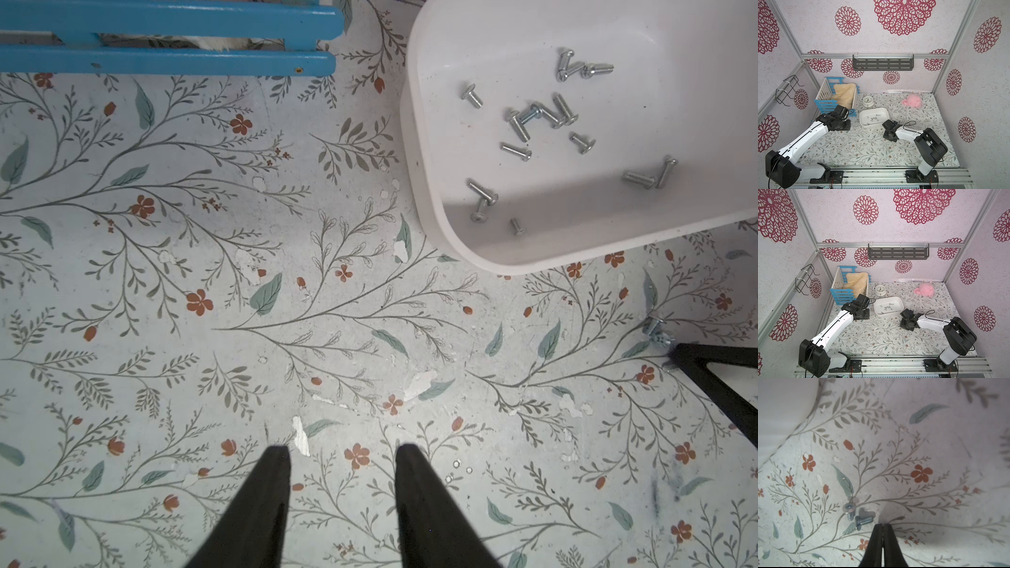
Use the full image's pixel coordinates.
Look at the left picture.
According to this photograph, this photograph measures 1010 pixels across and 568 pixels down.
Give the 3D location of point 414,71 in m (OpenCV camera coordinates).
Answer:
(0.019, -0.112, 0.181)

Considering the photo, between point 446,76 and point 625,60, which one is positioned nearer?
point 446,76

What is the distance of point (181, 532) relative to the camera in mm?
226

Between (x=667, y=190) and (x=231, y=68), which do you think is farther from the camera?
(x=667, y=190)

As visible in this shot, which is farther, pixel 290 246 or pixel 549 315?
pixel 549 315

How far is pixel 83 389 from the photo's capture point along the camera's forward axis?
0.21 meters

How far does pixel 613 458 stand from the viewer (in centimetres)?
28.5

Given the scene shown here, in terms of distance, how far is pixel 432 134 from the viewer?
24.8 centimetres

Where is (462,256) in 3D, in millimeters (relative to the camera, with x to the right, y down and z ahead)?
(47, -15, 189)

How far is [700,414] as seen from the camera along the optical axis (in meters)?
0.30

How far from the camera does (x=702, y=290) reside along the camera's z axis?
294 millimetres

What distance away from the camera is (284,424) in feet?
0.78

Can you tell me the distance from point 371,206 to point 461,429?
178mm

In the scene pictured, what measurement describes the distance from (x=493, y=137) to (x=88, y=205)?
0.995ft

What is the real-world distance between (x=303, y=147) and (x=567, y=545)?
1.209 feet

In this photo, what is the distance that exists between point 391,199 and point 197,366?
18.7cm

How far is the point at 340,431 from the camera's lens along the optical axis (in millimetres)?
243
